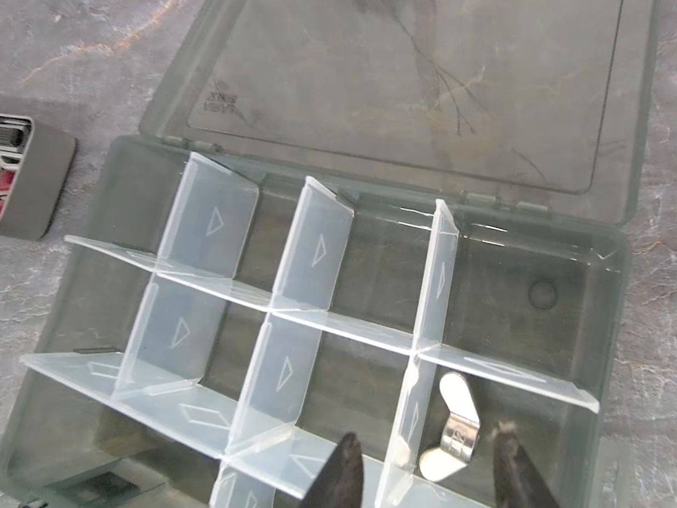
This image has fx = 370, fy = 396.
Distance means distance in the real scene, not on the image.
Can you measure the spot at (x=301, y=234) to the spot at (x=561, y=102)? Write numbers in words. sixteen centimetres
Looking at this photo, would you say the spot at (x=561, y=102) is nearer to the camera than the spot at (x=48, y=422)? yes
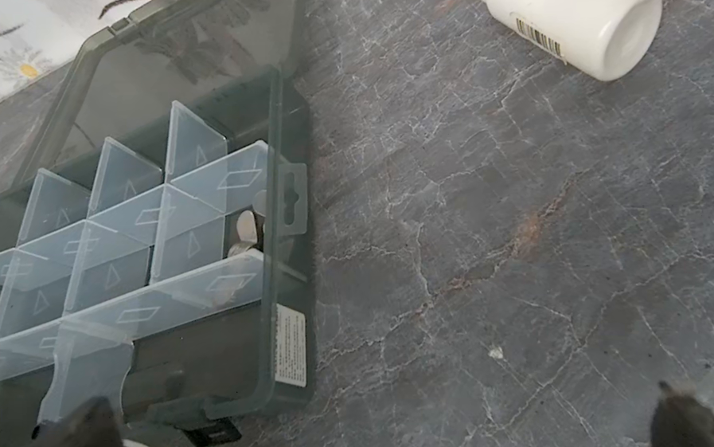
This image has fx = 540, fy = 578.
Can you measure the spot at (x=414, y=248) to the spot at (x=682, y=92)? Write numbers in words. sixteen centimetres
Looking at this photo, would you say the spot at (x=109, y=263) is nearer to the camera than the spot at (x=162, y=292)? no
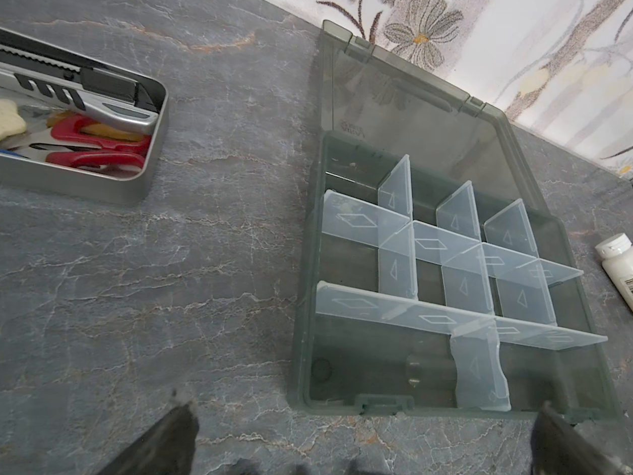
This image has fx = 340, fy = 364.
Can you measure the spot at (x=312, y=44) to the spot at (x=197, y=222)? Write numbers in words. twenty-six centimetres
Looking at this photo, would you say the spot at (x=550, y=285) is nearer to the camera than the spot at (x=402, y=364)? no
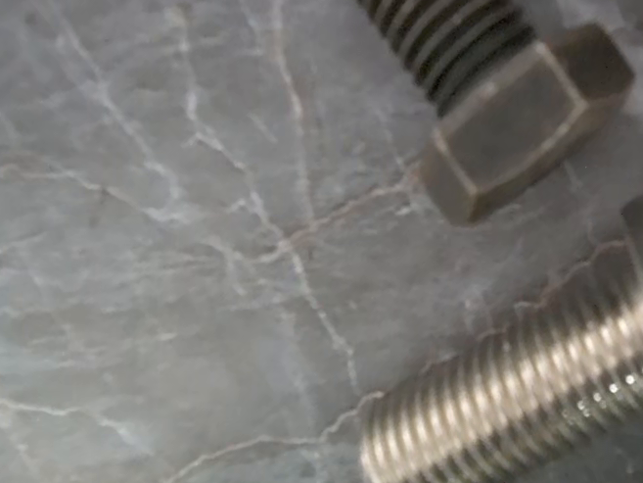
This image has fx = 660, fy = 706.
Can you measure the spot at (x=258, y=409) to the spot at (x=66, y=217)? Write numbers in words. three centimetres
